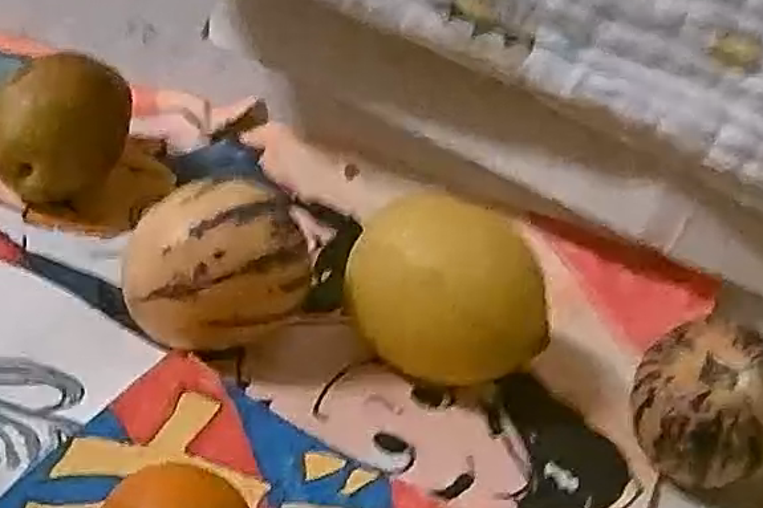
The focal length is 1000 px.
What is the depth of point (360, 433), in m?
0.276
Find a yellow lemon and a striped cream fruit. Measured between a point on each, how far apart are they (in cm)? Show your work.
Yellow lemon: pixel (445, 288), depth ≈ 27.5 cm
Striped cream fruit: pixel (219, 265), depth ≈ 26.3 cm
Gap in the image plane ≈ 6.3 cm
Depth gap = 27.5 − 26.3 = 1.2 cm
Total distance = √(gap in the image plane² + depth gap²) = √(6.3² + 1.2²) = 6.4 cm
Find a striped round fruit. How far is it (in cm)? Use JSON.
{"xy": [711, 402], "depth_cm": 25.4}
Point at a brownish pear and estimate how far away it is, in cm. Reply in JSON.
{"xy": [53, 126], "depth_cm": 32.4}
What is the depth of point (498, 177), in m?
0.359
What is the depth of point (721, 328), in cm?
26.7
